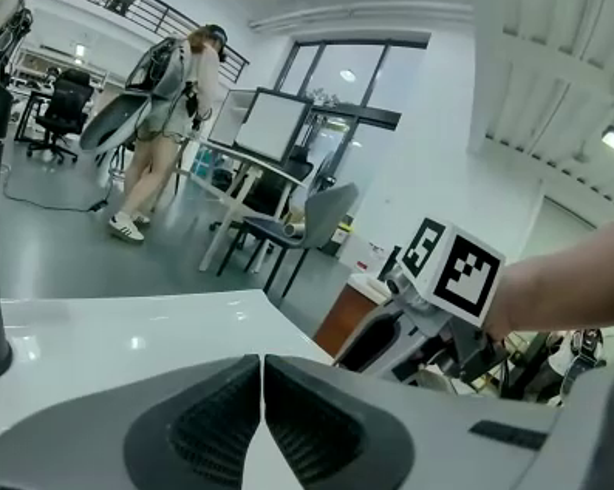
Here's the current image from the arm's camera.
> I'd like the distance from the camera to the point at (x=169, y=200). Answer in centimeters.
approx. 239.7 centimeters
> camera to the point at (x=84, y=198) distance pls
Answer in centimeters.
approx. 131.6 centimeters
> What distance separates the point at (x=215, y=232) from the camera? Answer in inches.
approx. 83.9 inches
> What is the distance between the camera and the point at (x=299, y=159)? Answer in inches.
approx. 93.3 inches
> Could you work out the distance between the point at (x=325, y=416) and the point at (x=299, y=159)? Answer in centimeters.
approx. 248.3 centimeters
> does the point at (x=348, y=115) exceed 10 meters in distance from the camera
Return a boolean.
false
